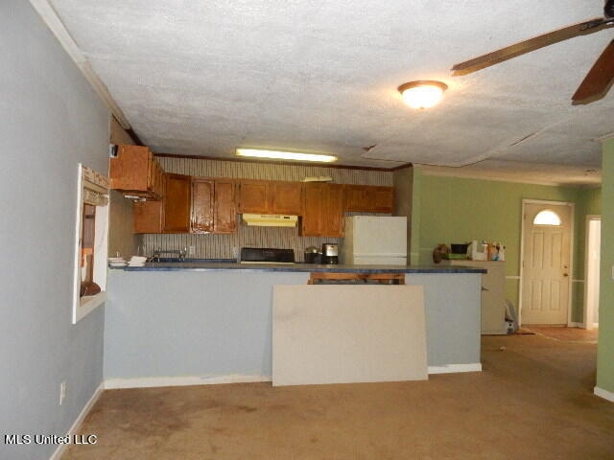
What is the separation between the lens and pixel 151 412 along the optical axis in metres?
3.47

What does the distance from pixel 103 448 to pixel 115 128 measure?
2756 mm

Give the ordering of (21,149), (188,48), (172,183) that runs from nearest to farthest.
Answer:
(21,149) → (188,48) → (172,183)

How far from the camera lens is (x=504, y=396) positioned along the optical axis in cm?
408

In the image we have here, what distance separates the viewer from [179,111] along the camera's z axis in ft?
13.1

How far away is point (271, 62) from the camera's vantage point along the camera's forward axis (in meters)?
2.83

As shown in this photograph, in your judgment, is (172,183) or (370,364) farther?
(172,183)

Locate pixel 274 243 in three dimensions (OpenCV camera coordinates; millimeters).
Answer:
(-484, 209, 6676)

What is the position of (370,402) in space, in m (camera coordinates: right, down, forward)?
(0.55, 1.48, 3.80)

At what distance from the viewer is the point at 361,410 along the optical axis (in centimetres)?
363

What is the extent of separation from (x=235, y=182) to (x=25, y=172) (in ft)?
13.8

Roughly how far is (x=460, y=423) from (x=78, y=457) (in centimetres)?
270

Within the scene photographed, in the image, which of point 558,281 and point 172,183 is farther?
point 558,281

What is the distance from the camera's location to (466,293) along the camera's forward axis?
4.90m

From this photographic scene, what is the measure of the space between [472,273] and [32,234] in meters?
4.23

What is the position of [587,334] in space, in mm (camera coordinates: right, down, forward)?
(4489, 1680, 7094)

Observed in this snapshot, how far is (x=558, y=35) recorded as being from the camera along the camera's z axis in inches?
70.4

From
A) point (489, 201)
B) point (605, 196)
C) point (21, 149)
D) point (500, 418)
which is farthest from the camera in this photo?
point (489, 201)

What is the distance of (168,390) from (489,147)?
4.26m

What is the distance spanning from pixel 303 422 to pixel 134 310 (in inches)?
73.3

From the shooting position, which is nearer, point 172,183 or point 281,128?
point 281,128

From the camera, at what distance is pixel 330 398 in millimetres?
3879

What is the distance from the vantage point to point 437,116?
3947mm
